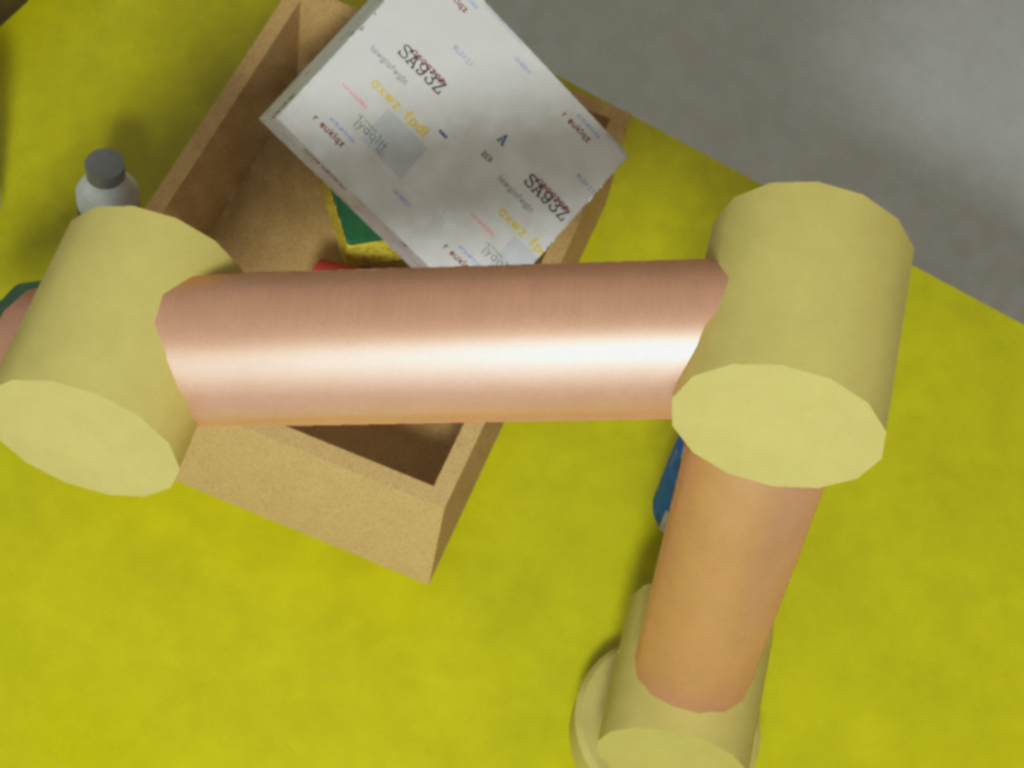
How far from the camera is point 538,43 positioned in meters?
2.611

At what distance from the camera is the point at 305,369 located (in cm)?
87.9

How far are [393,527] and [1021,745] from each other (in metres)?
0.493

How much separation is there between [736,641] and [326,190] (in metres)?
0.604

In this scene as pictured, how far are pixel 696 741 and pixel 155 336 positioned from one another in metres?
0.475

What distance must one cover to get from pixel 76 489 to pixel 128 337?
0.509 metres

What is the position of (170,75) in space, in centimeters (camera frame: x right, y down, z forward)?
(-29.8, -26.9, 158.1)

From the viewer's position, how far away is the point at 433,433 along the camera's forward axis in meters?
1.419

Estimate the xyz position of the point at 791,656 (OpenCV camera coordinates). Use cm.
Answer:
(21.0, 20.4, 136.0)

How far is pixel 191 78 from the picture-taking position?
5.192 feet

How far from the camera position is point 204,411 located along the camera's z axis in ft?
2.953

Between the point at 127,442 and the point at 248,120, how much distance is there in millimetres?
634

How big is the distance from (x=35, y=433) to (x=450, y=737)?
48.7 cm

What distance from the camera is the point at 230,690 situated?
128.8 centimetres

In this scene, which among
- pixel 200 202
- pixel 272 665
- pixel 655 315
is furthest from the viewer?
pixel 200 202

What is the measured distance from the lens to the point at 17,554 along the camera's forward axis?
4.340 feet

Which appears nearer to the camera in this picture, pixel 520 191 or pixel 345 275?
pixel 345 275

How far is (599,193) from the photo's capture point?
57.82 inches

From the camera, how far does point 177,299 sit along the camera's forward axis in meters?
0.895

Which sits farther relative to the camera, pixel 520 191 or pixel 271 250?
pixel 271 250

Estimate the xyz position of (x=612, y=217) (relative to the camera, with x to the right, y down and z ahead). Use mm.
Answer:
(86, -143, 1561)

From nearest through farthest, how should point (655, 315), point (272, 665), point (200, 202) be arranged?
point (655, 315)
point (272, 665)
point (200, 202)
